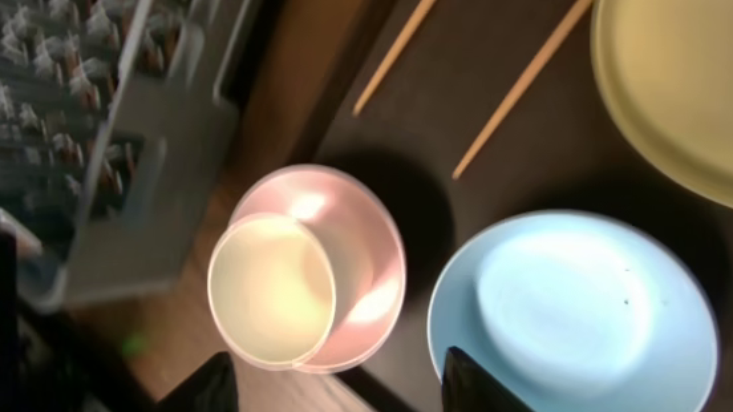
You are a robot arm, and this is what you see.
From the viewpoint of this photo, the bowl @ <569, 303> is 236 millimetres away.
For the fingers to line up with the bowl @ <569, 303>, the hand should shift 130 millimetres right.
